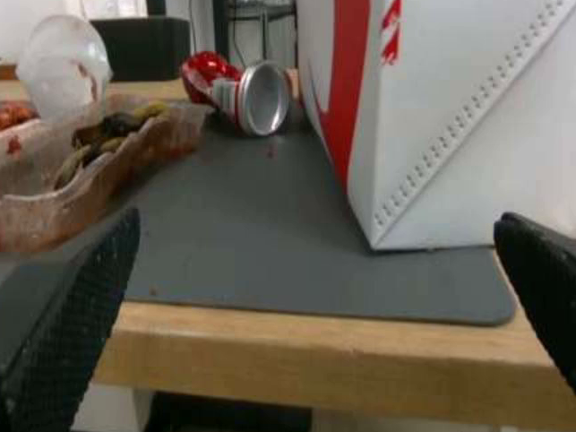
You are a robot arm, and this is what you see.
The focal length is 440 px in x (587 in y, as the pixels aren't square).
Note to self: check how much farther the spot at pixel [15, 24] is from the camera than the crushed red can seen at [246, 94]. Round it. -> about 44 centimeters
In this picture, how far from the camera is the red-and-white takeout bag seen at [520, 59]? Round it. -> about 19 centimeters
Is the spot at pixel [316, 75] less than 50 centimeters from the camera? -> yes
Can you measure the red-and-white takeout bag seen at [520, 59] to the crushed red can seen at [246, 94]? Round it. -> about 23 centimeters
